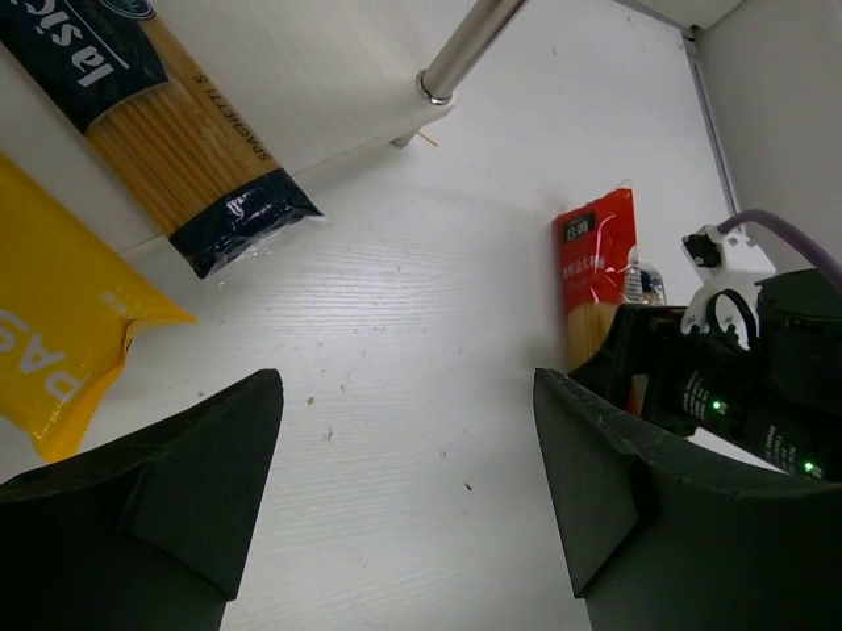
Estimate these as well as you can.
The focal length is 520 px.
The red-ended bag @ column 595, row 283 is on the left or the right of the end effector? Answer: Right.
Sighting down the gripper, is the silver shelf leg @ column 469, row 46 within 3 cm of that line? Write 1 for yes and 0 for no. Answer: 0
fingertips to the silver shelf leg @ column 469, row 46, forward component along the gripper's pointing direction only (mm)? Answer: 277 mm.
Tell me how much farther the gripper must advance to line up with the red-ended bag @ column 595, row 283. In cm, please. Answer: 23.3 cm.
